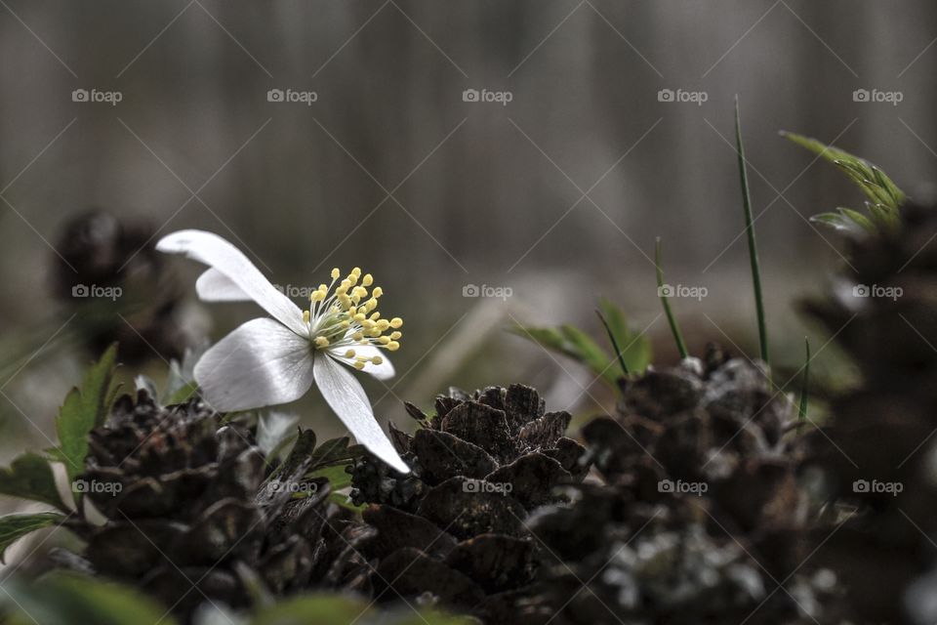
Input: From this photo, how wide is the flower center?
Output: That'd be about 1.2 centimetres.
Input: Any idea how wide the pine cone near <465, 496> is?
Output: Around 1.9 centimetres across.
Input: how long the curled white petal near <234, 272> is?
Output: Roughly 1.7 centimetres.
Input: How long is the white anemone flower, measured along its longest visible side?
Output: Estimated 3.6 centimetres.
